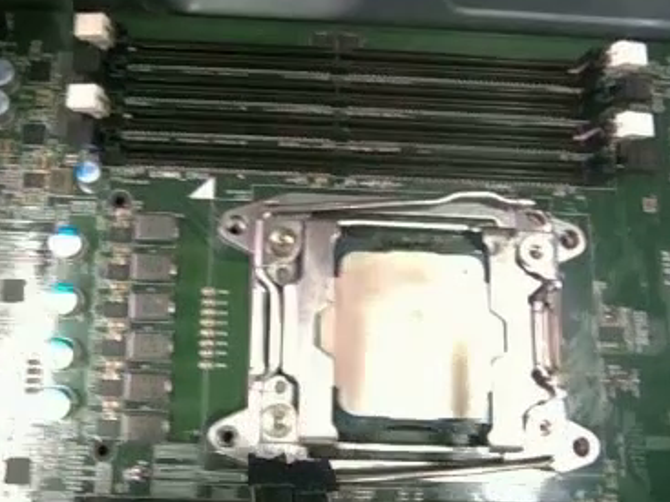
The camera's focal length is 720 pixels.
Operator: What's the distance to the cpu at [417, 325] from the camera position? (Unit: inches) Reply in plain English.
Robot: The depth of the cpu at [417, 325] is 7.7 inches.
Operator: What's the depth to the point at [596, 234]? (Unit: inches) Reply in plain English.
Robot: The z-distance from the camera to the point at [596, 234] is 8.6 inches.
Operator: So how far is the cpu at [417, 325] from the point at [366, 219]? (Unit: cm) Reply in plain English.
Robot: distance from the cpu at [417, 325] to the point at [366, 219] is roughly 3.2 centimetres
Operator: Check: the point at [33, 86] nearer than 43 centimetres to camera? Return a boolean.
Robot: True
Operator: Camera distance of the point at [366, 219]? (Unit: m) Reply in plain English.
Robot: From the lens, the point at [366, 219] is about 0.202 metres away.
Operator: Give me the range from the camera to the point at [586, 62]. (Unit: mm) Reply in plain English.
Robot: The point at [586, 62] has a depth from the camera of 217 millimetres.
